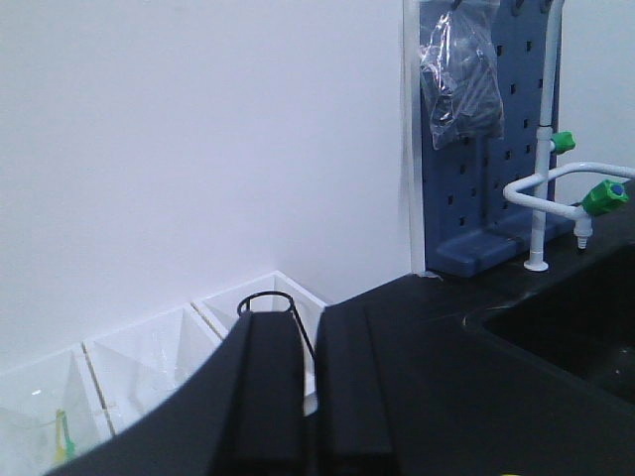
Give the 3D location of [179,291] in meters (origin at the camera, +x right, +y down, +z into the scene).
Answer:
(-0.196, 0.114, 0.754)

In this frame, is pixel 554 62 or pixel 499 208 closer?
pixel 554 62

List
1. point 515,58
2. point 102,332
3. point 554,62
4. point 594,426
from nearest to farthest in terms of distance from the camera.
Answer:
point 594,426
point 102,332
point 554,62
point 515,58

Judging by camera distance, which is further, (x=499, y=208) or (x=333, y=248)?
(x=499, y=208)

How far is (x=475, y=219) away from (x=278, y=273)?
474 millimetres

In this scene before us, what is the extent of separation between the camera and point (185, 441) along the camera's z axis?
68mm

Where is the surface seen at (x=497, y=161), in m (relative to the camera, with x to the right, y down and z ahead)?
(0.404, -0.119, 1.042)

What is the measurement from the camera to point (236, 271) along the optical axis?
0.801m

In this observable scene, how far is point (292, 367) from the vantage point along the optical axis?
0.299 feet

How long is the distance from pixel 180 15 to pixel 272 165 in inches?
10.02

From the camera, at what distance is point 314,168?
83.3 cm

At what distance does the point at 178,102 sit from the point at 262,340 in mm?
637

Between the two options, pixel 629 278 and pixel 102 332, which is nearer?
pixel 102 332

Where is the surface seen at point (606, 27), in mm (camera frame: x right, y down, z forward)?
(721, -458, 1183)

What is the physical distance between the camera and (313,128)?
0.813 m

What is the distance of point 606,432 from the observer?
0.590m

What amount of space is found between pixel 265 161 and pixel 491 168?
1.717 ft

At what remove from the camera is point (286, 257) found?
2.780 ft

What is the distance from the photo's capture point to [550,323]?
3.072 ft

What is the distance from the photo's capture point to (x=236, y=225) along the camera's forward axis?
2.560ft

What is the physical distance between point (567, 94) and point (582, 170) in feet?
1.000

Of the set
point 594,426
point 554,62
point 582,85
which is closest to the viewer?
point 594,426

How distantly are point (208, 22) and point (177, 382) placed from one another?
1.727 feet
